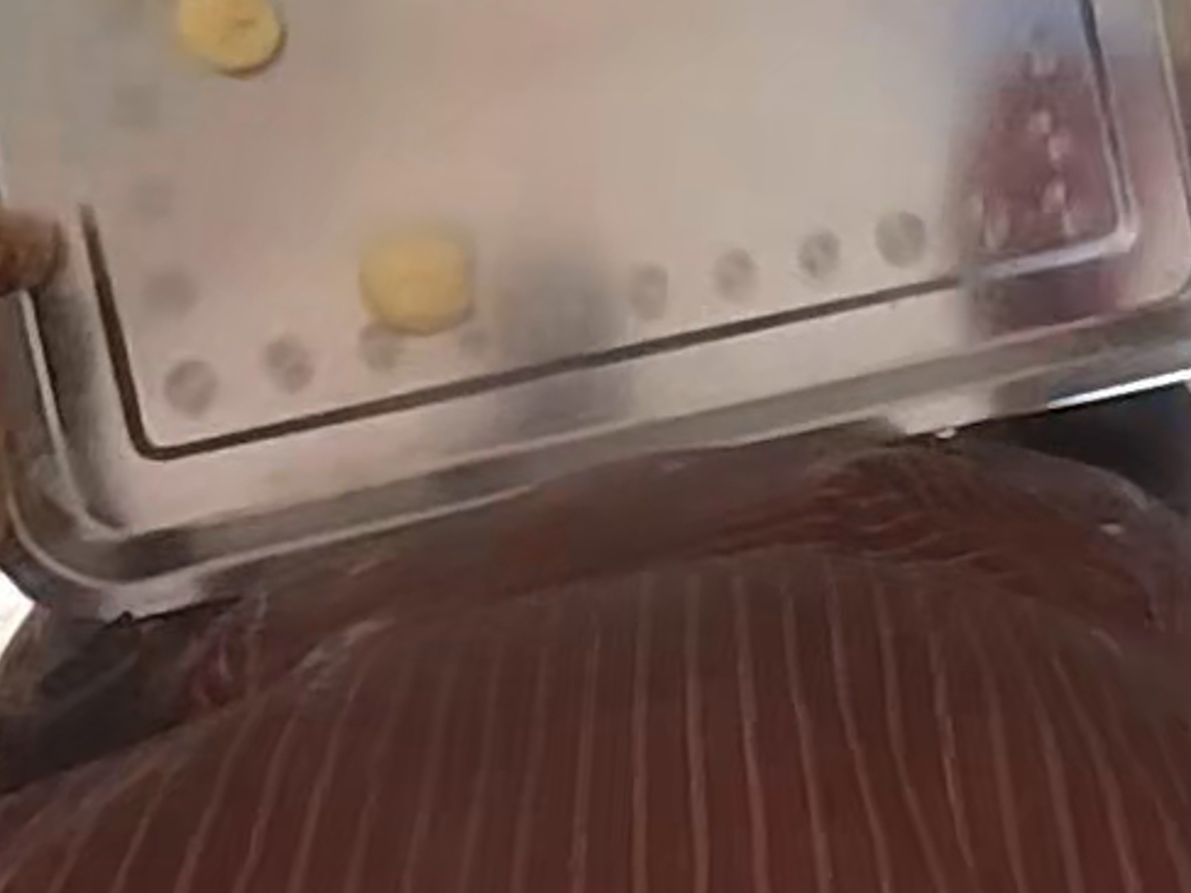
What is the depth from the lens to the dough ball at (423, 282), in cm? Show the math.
Opposite edges: (358, 282), (474, 282)
Actual size across the view ≈ 3.8 cm
Size in the image = 474 - 358 = 116 px
Focal length ≈ 1480 px
Depth = focal length · actual size / size in the image = 1480 · 3.8 / 116 = 48.5 cm
